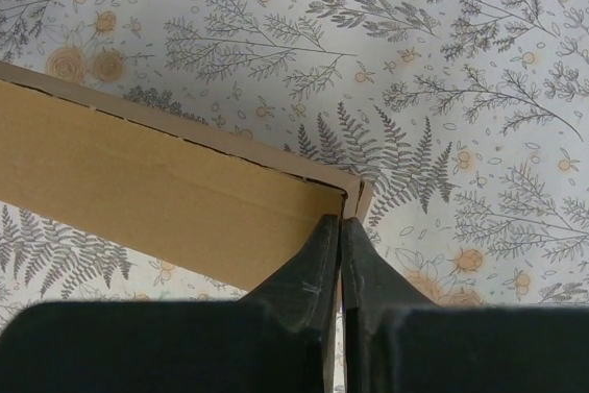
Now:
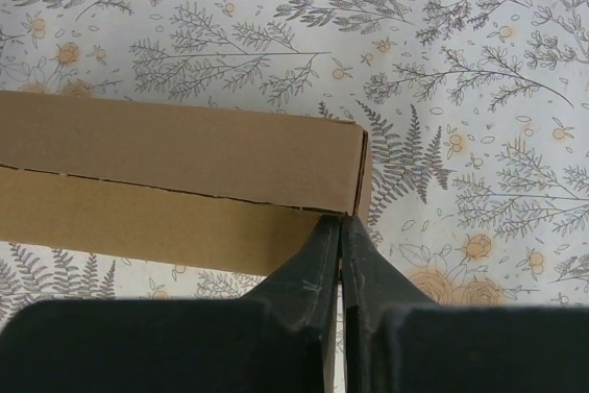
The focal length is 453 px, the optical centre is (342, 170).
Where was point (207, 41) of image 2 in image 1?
[239, 27]
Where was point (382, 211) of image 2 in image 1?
[383, 214]
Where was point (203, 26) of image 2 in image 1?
[237, 12]
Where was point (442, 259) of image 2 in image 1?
[434, 267]
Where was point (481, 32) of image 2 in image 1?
[504, 55]
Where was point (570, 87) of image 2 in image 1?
[583, 121]
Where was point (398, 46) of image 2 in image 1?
[422, 58]
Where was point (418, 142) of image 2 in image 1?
[428, 154]
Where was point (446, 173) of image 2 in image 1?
[450, 187]
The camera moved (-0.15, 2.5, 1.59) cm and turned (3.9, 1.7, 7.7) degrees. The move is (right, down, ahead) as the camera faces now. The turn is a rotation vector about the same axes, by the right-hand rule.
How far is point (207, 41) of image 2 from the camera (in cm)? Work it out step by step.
Match in image 1: (239, 27)
Lens distortion: small
Corrected for the turn = (239, 27) rotated by (-3.9, -1.7, -7.7) degrees = (211, 75)
Disparity in y = 75 - 41 = 34 px
Pixels from centre = 75 - 170 = -95 px
Depth = (focal length * move down - pixels from centre * move ahead) / disparity = (453 * 2.5 - (-95) * 1.59) / 34 = (1132.5 - (-151.05)) / 34 = 1283.55 / 34 = 37.8 cm
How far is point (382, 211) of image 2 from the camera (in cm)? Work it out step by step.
Match in image 1: (383, 214)
Lens distortion: small
Corrected for the turn = (383, 214) rotated by (-3.9, -1.7, -7.7) degrees = (377, 240)
Disparity in y = 240 - 211 = 29 px
Pixels from centre = 240 - 170 = 70 px
Depth = (focal length * move down - pixels from centre * move ahead) / disparity = (453 * 2.5 - 70 * 1.59) / 29 = (1132.5 - 111.3) / 29 = 1021.2 / 29 = 35.2 cm
